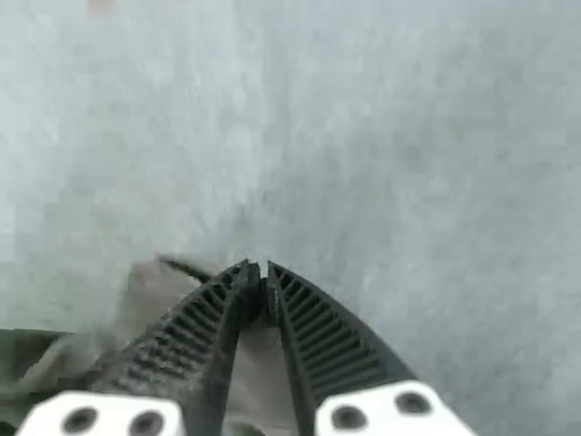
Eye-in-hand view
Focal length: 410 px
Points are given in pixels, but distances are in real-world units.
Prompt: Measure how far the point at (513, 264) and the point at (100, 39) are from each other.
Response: 0.329 metres

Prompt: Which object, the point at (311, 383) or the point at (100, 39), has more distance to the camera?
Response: the point at (100, 39)

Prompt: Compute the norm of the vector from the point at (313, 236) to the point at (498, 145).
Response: 0.137 metres

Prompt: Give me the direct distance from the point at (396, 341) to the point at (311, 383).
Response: 0.200 metres

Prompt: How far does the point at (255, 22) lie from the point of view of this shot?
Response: 0.300 metres

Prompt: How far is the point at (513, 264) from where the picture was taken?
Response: 0.267 metres

